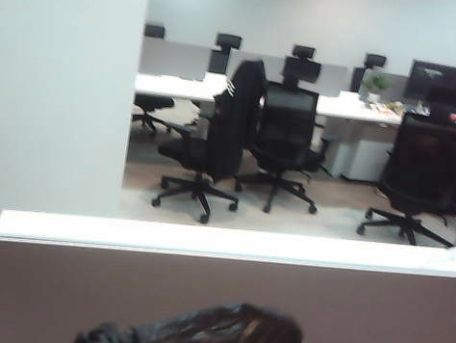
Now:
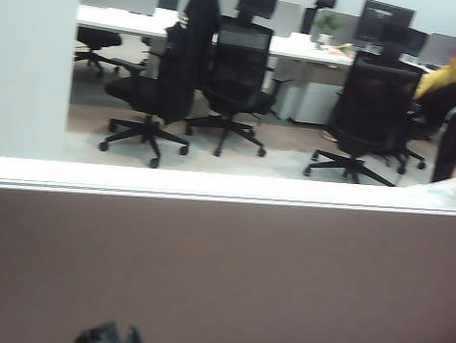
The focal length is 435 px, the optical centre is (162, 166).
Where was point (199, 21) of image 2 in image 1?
[245, 90]
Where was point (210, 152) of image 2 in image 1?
[259, 209]
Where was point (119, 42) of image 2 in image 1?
[172, 104]
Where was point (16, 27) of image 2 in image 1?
[83, 101]
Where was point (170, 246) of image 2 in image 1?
[210, 295]
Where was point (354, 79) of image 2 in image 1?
[404, 139]
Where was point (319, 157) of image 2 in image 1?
[373, 215]
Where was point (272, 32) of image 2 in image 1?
[318, 95]
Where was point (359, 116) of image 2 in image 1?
[411, 174]
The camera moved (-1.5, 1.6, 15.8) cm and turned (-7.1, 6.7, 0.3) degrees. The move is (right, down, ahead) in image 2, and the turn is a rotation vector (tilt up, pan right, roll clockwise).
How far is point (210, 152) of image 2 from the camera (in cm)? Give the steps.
In image 1: (259, 209)
Lens distortion: small
With the camera's turn undone = (259, 209) rotated by (7.1, -6.7, -0.3) degrees = (206, 154)
Shift in x = 206 - 210 = -4 px, too small to triangulate
Depth ≈ 340.8 cm
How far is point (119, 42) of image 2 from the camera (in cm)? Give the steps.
In image 1: (172, 104)
Lens distortion: small
With the camera's turn undone = (172, 104) rotated by (7.1, -6.7, -0.3) degrees = (120, 47)
Shift in y = 47 - 42 = 5 px, too small to triangulate
Depth ≈ 452.2 cm
